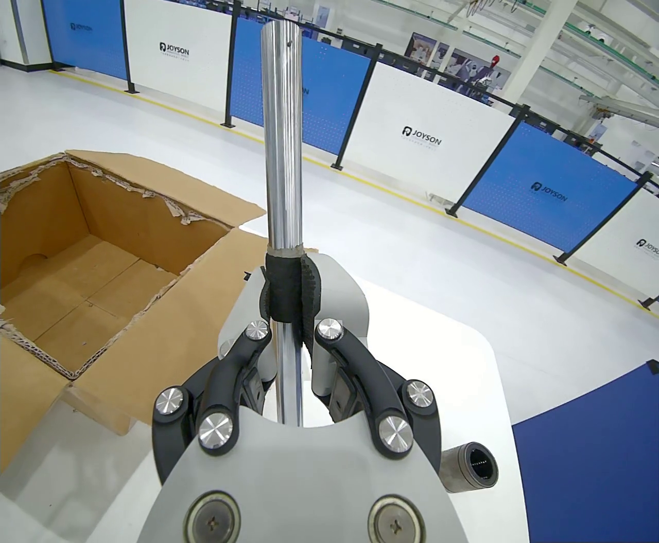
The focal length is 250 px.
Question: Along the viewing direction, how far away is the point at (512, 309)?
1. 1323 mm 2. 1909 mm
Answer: 2. 1909 mm

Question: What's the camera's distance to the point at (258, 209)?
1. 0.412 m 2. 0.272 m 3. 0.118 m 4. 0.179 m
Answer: 1. 0.412 m

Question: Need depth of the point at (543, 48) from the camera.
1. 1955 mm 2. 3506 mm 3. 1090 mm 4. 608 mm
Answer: 1. 1955 mm

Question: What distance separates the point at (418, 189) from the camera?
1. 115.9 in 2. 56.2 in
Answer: 1. 115.9 in

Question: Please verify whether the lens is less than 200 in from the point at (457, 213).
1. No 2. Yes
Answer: 2. Yes

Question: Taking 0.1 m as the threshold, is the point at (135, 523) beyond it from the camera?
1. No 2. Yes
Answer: 2. Yes

